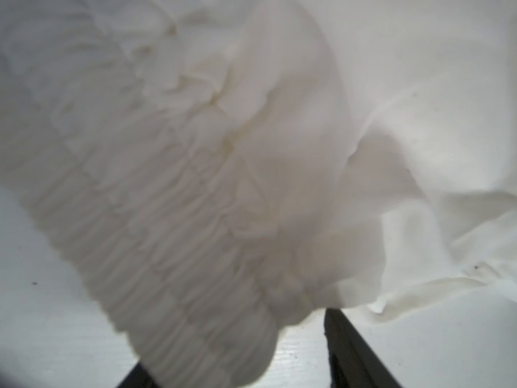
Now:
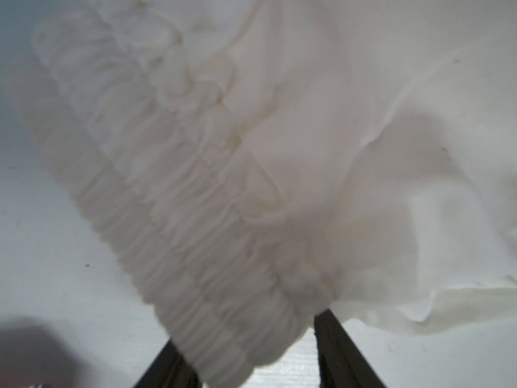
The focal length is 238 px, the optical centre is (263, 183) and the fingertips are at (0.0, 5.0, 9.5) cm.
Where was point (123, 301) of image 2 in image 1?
[80, 319]
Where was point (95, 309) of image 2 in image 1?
[45, 332]
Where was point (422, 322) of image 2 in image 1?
[381, 312]
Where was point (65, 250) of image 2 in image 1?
[4, 267]
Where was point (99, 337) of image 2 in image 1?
[49, 362]
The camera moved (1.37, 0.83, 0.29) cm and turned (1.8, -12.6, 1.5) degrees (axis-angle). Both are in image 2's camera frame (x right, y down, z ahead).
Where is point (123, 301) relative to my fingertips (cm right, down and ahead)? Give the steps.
Match in image 1: (80, 319)
Lens distortion: small
Without the rotation = (80, 319) rotated by (-1.8, 12.6, -1.5) degrees = (153, 315)
Shift in x = 153 - 123 = 30 px
Pixels from centre = 153 - 263 = -110 px
Depth = (focal length * move right - pixels from centre * move ahead) / shift = (238 * 1.37 - (-110) * 0.29) / 30 = (326.06 - (-31.9)) / 30 = 357.96 / 30 = 11.9 cm
Right of the camera ~ -7.0 cm
Down from the camera ~ 5.5 cm
Offset = (right, down, depth) - fingertips = (-7.0, 5.5, 11.9) - (0.0, 5.0, 9.5) = (-7.0, 0.5, 2.4) cm
Between the fingers? no
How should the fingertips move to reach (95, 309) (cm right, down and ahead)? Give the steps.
Match in image 1: (45, 332)
Lens distortion: small
Without the rotation = (45, 332) rotated by (-1.8, 12.6, -1.5) degrees = (127, 323)
Shift in x = 127 - 95 = 32 px
Pixels from centre = 127 - 263 = -136 px
Depth = (focal length * move right - pixels from centre * move ahead) / shift = (238 * 1.37 - (-136) * 0.29) / 32 = (326.06 - (-39.44)) / 32 = 365.5 / 32 = 11.4 cm
Right of the camera ~ -8.1 cm
Down from the camera ~ 5.6 cm
Offset = (right, down, depth) - fingertips = (-8.1, 5.6, 11.4) - (0.0, 5.0, 9.5) = (-8.1, 0.6, 1.9) cm
Between the fingers? no
